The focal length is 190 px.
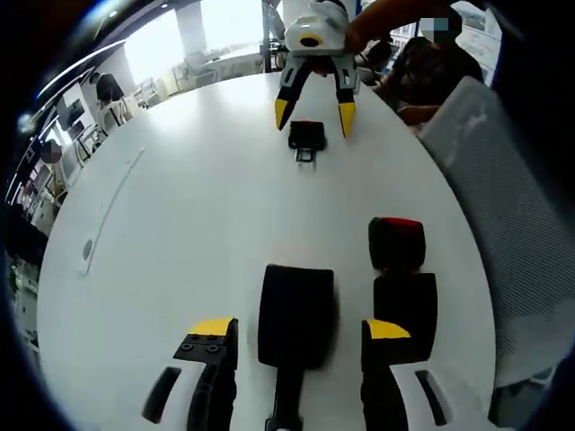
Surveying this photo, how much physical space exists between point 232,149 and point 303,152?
0.10 meters

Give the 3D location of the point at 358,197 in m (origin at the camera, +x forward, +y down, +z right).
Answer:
(0.197, -0.034, 0.067)

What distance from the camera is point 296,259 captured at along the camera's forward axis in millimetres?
163

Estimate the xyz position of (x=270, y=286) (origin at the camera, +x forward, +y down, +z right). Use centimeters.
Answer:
(12.3, 3.8, -1.7)

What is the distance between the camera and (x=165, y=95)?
2.23 m

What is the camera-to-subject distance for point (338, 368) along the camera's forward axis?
116mm

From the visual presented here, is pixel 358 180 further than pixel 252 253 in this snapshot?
Yes

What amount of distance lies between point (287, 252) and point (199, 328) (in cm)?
9.9

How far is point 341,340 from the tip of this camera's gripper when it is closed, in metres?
0.04

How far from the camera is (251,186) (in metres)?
0.21

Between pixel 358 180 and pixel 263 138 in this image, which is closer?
pixel 358 180

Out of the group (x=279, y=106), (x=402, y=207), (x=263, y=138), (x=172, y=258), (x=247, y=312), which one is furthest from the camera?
(x=263, y=138)

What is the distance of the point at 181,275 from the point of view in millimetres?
156

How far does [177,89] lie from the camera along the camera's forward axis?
2.19 m

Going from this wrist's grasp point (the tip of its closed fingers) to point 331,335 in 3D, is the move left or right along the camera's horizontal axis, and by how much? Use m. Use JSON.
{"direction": "right", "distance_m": 0.023}

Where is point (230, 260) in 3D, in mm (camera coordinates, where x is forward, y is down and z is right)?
(163, 28, -60)

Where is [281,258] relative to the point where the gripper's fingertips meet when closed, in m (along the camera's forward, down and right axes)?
(0.049, -0.034, -0.016)

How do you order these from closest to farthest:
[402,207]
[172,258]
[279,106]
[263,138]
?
[172,258] < [402,207] < [279,106] < [263,138]

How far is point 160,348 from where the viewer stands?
11.7 centimetres

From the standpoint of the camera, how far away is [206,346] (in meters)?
0.07

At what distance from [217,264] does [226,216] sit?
52mm

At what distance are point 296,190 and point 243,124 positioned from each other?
0.19 metres

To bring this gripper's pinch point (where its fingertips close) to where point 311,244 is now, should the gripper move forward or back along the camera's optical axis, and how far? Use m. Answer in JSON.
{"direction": "forward", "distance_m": 0.055}

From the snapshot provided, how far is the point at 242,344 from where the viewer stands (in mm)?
127

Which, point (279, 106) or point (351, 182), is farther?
point (279, 106)

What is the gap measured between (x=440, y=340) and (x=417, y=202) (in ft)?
0.52

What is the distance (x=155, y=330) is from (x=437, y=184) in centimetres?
38.1
